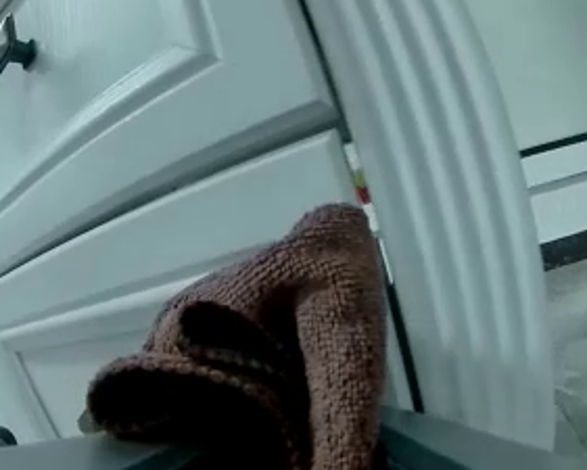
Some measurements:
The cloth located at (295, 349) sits 7.8 cm from the camera.
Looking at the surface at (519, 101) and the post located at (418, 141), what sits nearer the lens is the post located at (418, 141).
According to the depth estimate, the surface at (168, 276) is 12.0 cm from the camera.
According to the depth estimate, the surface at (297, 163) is 10.0 cm from the camera.
